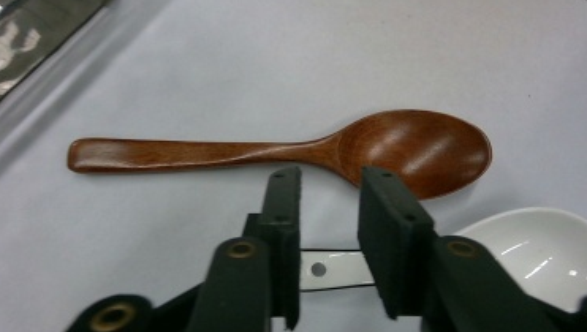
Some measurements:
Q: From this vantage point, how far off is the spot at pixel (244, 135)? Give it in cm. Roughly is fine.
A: 16 cm.
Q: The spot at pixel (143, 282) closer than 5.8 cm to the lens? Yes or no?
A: No.
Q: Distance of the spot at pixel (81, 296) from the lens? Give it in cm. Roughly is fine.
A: 14 cm.
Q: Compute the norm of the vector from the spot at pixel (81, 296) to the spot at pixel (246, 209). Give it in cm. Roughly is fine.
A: 8 cm.
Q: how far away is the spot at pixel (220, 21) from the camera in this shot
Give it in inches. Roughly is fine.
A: 7 in.
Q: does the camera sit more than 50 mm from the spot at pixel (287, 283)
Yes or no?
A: Yes.
